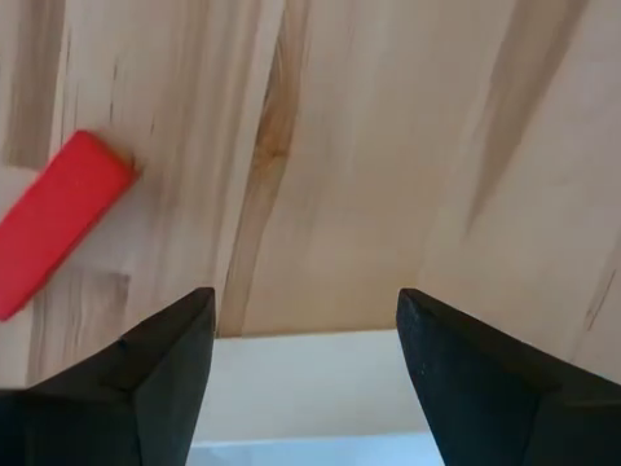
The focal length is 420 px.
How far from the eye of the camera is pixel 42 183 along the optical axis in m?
0.160

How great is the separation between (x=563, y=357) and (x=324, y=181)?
15.0 centimetres

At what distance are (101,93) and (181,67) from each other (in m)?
0.036

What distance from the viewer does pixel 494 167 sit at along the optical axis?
0.192 meters

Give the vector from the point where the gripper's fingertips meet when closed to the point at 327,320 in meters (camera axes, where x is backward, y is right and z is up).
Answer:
(-0.091, 0.007, -0.022)

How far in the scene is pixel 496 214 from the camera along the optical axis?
19.7 cm

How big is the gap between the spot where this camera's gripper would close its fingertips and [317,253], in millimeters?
84

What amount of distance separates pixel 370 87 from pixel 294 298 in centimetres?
9.9

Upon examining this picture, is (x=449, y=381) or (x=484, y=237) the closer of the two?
(x=449, y=381)

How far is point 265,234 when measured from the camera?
0.189m

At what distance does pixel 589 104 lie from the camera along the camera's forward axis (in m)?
0.190

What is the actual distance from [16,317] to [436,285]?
19.9cm

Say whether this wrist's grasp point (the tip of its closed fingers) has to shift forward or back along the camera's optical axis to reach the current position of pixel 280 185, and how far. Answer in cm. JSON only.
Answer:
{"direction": "forward", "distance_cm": 7.5}

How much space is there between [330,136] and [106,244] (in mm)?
111

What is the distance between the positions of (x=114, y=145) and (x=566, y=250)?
8.28 inches

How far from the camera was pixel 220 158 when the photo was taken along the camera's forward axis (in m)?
0.180

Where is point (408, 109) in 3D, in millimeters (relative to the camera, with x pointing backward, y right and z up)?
(-183, 41, 53)

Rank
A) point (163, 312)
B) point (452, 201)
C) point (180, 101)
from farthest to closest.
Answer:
point (452, 201) > point (180, 101) > point (163, 312)

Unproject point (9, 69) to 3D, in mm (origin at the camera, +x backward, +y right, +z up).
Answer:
(-163, -125, 68)

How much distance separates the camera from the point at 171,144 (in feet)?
0.579

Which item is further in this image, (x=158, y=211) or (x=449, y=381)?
(x=158, y=211)

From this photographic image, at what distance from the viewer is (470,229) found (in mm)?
198

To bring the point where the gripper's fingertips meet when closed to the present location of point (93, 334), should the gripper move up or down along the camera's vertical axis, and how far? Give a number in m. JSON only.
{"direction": "down", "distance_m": 0.028}

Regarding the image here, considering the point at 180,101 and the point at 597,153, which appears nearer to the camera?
the point at 180,101

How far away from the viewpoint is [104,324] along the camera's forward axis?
19.1cm

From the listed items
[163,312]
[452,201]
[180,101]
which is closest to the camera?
[163,312]

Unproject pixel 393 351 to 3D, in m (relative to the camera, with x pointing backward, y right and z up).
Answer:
(-0.207, 0.040, -0.058)
